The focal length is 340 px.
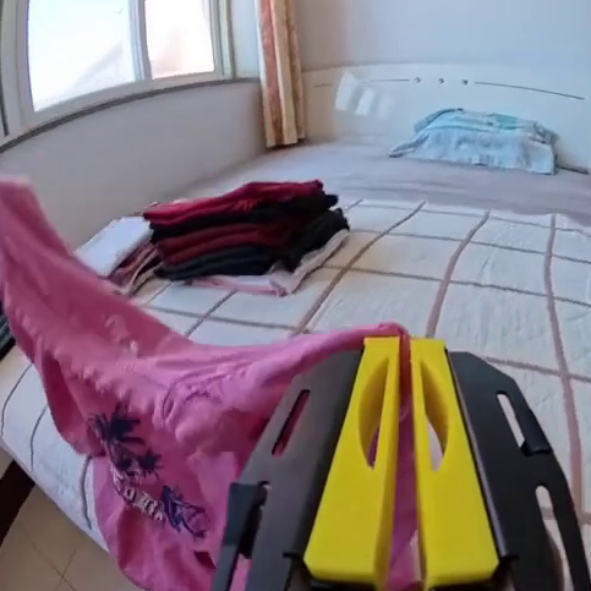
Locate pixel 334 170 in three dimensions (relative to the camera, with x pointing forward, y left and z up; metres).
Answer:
(1.401, -0.136, 0.513)

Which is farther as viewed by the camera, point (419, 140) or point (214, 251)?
point (419, 140)

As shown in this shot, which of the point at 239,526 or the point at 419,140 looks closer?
the point at 239,526

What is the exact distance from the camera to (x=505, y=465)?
5.9 centimetres

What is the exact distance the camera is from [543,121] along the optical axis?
1.45 meters

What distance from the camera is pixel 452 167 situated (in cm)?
133.7

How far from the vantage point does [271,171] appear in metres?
1.57

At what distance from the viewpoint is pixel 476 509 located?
5.2 centimetres

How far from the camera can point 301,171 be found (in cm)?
146.4

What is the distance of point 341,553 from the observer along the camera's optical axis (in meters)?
0.05

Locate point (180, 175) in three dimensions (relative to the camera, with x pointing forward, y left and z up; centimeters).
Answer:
(168.7, 58.3, 59.3)

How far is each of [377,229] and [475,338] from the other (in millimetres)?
424

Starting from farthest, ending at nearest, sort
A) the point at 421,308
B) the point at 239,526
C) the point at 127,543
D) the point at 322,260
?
the point at 322,260
the point at 421,308
the point at 127,543
the point at 239,526

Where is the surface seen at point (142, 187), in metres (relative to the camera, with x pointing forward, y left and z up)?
(1.529, 0.706, 0.499)

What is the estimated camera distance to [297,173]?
4.752ft

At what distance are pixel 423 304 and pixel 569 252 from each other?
1.301 ft

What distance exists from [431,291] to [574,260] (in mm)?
344

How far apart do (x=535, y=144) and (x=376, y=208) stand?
3.558 feet

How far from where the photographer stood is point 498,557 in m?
0.04

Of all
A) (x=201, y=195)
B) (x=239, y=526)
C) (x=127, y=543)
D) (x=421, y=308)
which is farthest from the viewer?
(x=201, y=195)

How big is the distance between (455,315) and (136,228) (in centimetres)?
71.9

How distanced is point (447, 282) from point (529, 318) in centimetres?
15.1

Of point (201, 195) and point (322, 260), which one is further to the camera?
point (201, 195)
